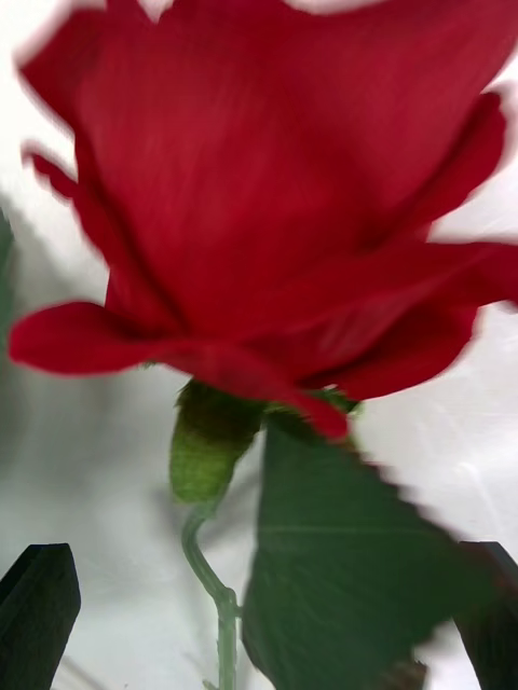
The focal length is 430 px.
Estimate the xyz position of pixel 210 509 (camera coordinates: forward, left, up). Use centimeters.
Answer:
(13.1, 1.3, -5.1)

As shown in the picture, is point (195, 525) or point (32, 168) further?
point (195, 525)

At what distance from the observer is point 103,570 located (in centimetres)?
14.5

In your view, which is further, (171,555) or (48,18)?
(171,555)

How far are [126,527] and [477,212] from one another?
137 mm

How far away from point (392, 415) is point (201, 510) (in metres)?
0.07

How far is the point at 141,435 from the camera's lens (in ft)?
0.41

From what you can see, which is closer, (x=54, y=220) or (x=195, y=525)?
(x=54, y=220)

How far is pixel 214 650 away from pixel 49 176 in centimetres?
16.5

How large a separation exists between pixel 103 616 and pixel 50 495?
5.4 centimetres

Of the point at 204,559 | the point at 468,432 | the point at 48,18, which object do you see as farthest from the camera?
the point at 204,559

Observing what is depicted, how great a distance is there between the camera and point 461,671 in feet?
0.49

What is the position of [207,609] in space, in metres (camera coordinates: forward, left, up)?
(0.148, 0.016, -0.093)

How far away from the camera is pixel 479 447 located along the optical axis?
121 millimetres

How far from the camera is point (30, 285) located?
11.3 centimetres

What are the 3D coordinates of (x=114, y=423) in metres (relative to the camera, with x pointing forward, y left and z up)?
(0.125, 0.041, -0.023)

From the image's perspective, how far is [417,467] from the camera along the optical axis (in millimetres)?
124

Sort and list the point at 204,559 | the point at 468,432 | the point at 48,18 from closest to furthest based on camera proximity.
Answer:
1. the point at 48,18
2. the point at 468,432
3. the point at 204,559

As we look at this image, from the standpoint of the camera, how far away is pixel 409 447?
0.12 meters

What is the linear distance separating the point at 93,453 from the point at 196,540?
44 mm

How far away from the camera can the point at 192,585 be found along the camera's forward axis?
144 millimetres

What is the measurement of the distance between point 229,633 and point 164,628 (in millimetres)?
24

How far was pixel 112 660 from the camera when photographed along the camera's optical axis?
159 millimetres
